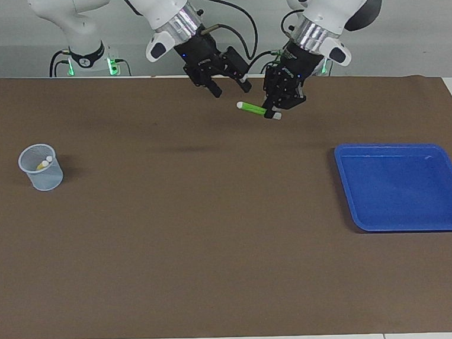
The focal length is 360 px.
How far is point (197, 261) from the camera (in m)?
0.880
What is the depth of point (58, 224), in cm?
92.5
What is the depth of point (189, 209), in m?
0.959
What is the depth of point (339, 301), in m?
0.829
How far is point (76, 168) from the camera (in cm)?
102.6
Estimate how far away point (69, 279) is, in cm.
85.0
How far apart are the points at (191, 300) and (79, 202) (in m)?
0.388
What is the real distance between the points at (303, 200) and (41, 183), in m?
0.706
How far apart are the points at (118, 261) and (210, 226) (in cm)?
24.0
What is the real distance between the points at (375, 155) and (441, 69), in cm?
150.0
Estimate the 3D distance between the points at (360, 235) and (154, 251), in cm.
52.0
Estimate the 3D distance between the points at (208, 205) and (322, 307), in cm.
36.1
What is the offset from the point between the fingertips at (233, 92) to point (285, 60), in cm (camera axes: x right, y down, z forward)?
10.2, -5.9, -5.6
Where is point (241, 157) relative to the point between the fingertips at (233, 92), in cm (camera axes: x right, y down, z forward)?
4.7, 14.9, 25.2
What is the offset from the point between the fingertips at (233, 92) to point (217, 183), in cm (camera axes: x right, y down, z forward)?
-2.7, 22.0, 20.1
